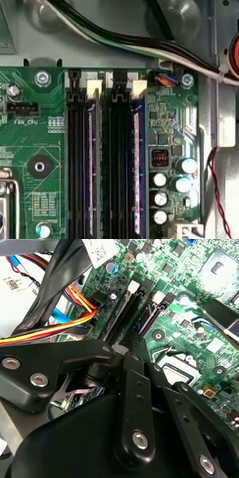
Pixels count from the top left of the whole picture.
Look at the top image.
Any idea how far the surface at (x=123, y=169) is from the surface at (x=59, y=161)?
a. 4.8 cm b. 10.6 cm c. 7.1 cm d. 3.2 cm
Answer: d. 3.2 cm
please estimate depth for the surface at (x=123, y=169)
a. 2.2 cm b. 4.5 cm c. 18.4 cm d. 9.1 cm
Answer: c. 18.4 cm
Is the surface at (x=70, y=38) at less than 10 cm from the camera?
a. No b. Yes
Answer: a. No
